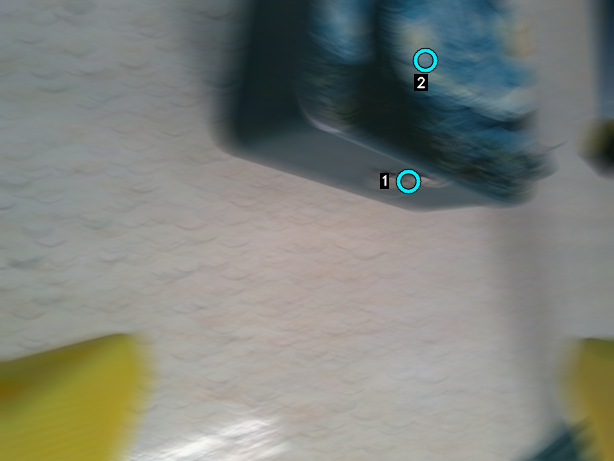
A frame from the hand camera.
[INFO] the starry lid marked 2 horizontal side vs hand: right
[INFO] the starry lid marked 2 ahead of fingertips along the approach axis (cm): 15.0
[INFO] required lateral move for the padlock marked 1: right
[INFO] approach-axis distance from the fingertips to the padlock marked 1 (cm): 13.9
